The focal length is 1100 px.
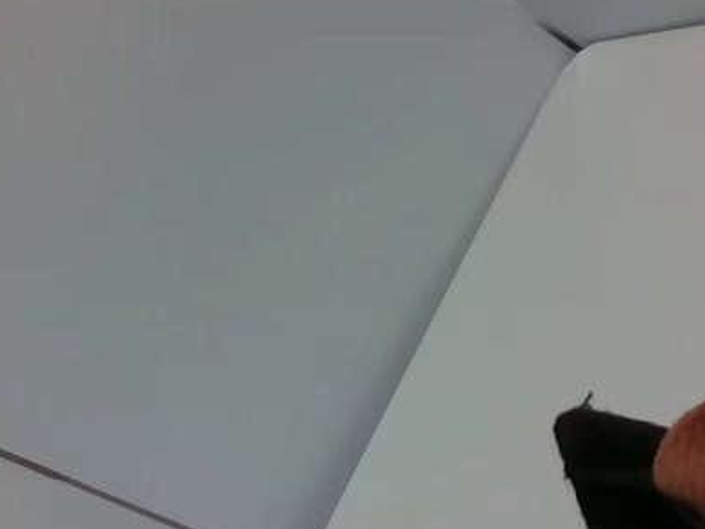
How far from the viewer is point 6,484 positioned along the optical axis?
0.652 m

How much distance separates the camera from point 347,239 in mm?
721

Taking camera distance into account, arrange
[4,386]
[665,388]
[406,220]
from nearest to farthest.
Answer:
1. [665,388]
2. [4,386]
3. [406,220]

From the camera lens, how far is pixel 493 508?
59.4cm

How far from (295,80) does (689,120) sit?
0.238 meters

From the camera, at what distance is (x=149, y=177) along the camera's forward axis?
664 mm

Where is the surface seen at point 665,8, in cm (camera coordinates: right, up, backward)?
(18.3, 15.0, -65.4)

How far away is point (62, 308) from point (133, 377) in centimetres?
6.2

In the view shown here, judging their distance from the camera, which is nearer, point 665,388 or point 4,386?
point 665,388

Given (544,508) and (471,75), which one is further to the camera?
(471,75)

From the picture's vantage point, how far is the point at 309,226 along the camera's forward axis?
27.90 inches

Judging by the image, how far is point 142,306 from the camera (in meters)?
0.672

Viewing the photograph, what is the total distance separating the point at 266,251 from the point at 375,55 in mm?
145

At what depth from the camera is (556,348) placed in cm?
61.0

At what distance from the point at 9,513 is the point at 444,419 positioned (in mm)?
267

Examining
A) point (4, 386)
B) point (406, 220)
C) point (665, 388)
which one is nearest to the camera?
point (665, 388)

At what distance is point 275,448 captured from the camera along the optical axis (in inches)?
28.30

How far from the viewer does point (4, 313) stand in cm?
64.0

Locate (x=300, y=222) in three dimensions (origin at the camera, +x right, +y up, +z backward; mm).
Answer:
(-33, 27, -706)

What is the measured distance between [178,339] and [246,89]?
0.160 meters

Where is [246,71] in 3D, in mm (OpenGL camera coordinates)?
(-66, 119, -679)

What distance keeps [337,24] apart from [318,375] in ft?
0.745
